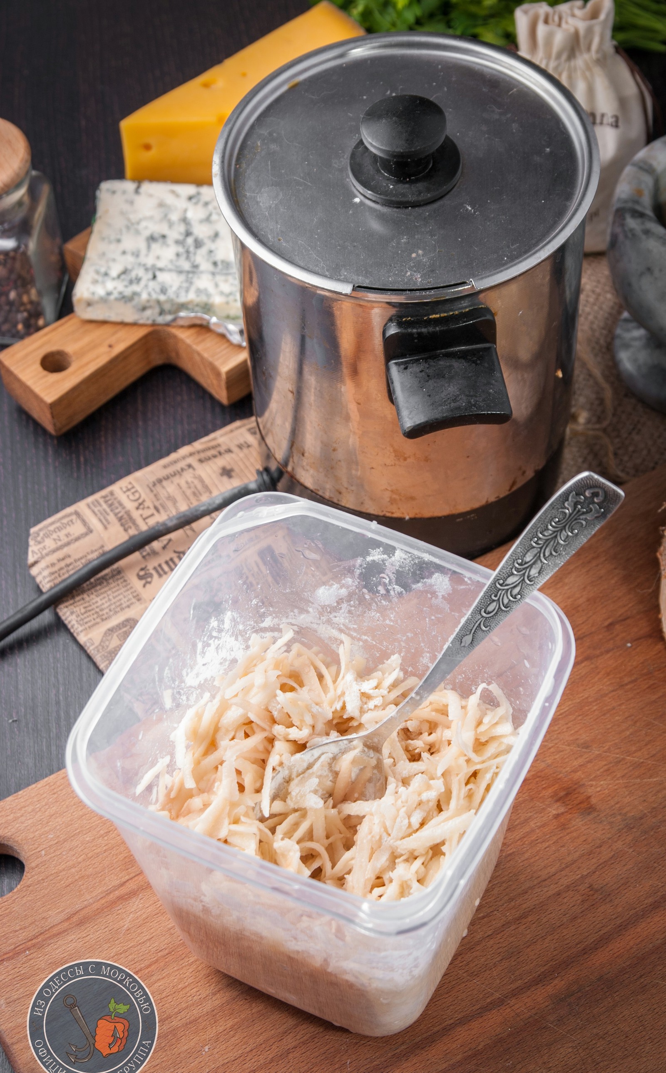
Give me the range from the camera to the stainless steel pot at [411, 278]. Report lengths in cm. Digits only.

50.5

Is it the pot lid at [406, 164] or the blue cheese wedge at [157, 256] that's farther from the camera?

blue cheese wedge

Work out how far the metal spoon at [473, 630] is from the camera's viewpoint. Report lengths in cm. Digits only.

47.7

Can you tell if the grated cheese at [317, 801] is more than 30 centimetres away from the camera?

Yes

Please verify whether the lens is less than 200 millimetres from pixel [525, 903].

No

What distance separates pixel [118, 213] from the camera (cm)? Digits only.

72.2

